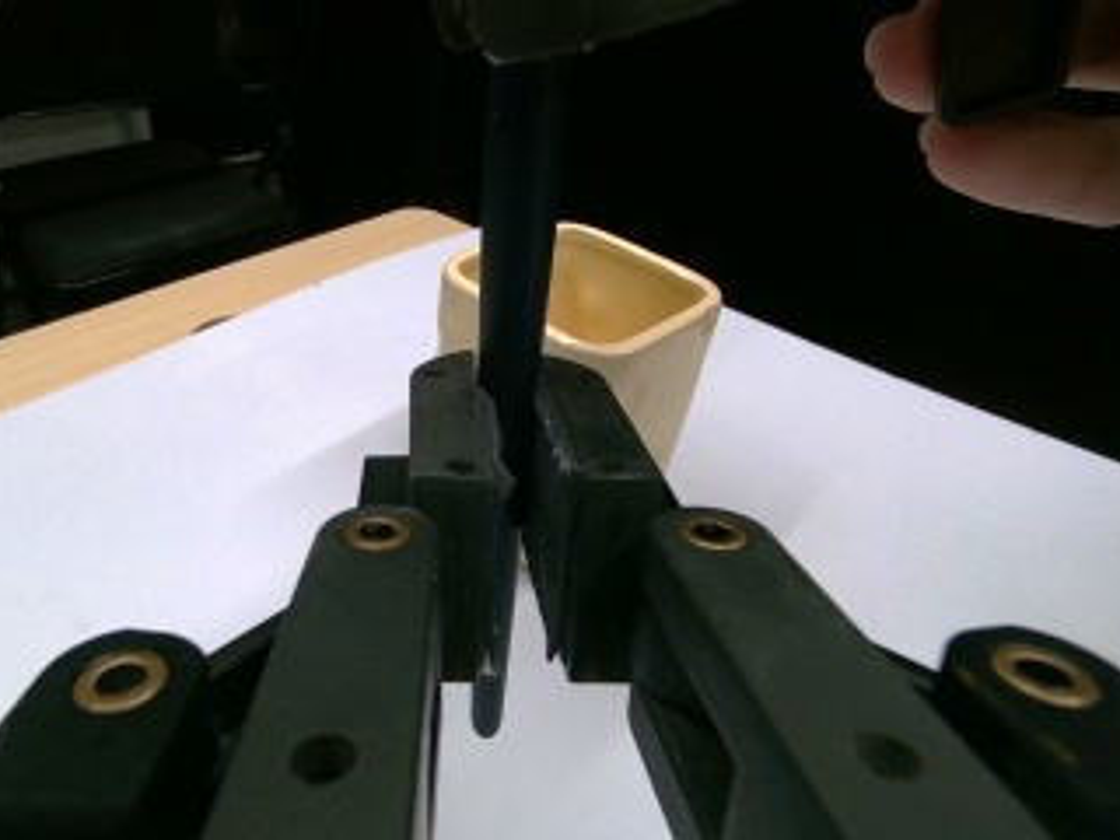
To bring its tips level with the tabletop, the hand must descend 16.8 centimetres.
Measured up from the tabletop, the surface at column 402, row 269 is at 0.0 centimetres.
